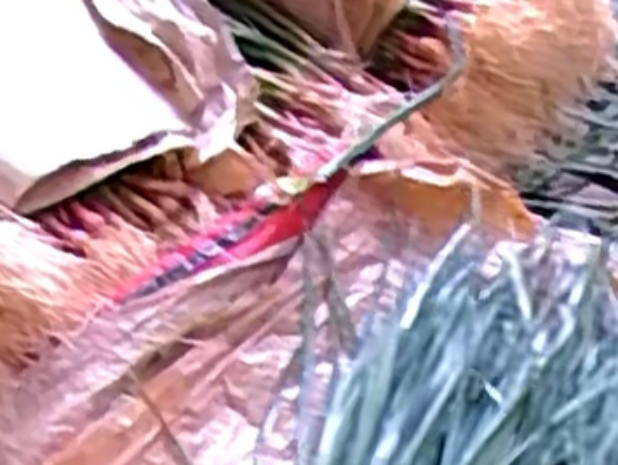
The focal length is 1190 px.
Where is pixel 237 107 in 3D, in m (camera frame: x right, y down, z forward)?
(-0.068, -0.120, 1.147)

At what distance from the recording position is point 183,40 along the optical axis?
3.856ft

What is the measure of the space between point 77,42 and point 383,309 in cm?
44.8

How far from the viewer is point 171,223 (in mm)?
1059

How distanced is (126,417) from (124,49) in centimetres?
43.0

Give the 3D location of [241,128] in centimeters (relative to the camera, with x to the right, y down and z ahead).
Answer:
(-6.4, -9.9, 113.0)

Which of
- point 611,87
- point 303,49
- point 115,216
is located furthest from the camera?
point 611,87

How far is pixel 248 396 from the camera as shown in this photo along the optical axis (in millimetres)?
939

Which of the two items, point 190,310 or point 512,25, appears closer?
point 190,310

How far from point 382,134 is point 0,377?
0.424 meters

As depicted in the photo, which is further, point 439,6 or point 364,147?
point 439,6

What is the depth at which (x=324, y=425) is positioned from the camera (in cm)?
91.4

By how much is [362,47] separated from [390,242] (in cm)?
37.6

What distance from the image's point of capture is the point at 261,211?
104.9 cm

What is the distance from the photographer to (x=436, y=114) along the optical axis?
49.96 inches

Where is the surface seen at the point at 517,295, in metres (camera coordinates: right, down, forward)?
(0.168, 0.050, 0.952)

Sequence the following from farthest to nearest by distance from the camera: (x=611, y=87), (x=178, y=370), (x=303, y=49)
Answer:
(x=611, y=87), (x=303, y=49), (x=178, y=370)

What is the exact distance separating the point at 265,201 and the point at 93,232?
0.491 ft

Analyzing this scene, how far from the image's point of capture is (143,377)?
0.946 m

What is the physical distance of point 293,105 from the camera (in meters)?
1.145

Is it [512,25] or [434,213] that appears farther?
[512,25]

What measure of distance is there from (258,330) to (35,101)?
0.331 meters

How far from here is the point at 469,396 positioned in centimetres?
88.2
